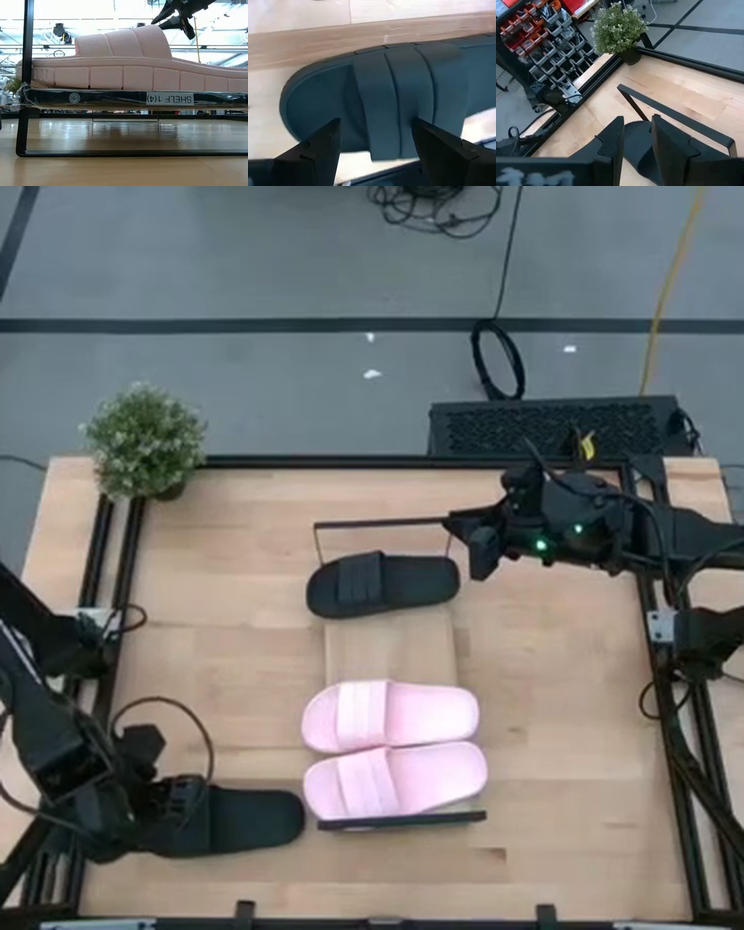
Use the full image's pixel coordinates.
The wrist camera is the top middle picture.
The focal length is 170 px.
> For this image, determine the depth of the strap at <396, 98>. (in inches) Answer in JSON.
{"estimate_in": 4.5}
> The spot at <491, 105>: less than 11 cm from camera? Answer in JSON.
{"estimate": false}
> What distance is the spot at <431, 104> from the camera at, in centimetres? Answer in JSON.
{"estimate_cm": 12.0}
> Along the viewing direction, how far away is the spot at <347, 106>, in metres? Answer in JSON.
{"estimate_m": 0.129}
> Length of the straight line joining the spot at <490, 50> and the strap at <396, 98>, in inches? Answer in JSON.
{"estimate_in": 3.9}
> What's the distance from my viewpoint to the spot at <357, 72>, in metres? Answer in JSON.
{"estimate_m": 0.113}
